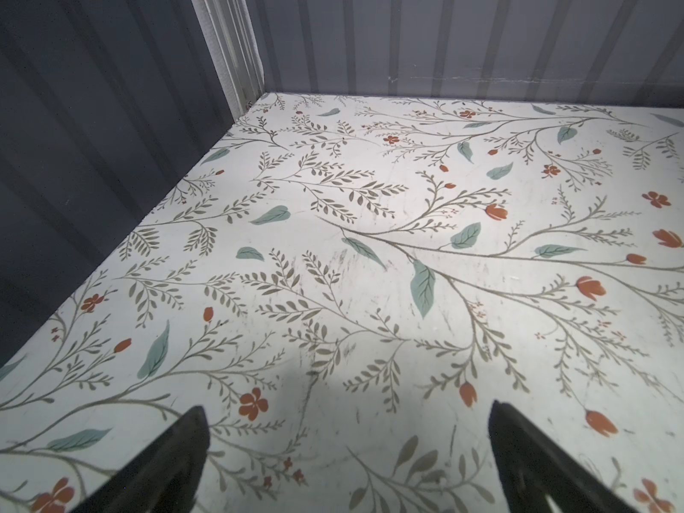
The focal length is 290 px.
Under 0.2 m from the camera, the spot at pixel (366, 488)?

Yep

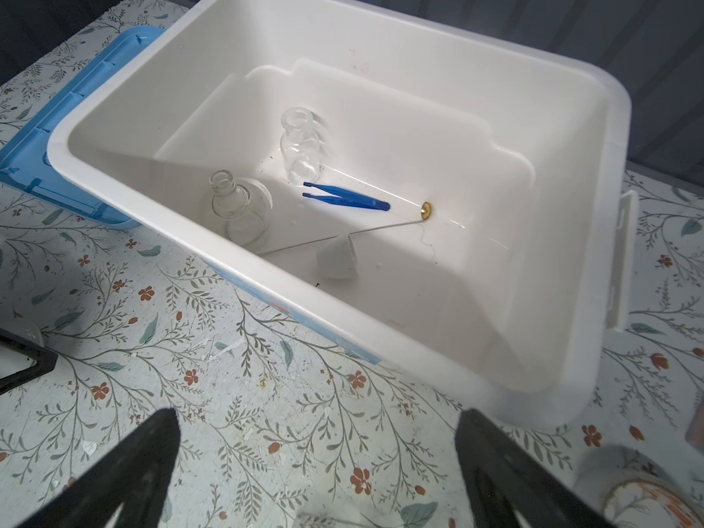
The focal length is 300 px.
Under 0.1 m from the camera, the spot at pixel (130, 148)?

Nope

